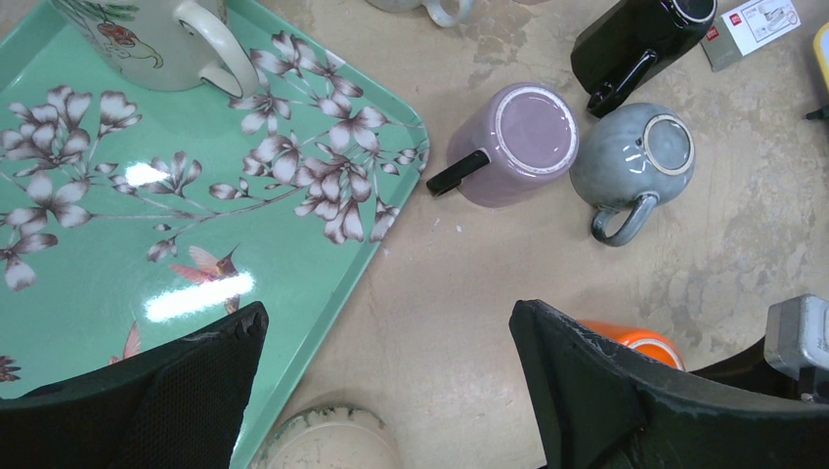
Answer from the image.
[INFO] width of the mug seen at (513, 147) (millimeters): 79
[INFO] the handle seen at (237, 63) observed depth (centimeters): 27
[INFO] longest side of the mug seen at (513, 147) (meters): 0.11
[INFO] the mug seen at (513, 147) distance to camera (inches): 12
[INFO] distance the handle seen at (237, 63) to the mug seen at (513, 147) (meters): 0.20
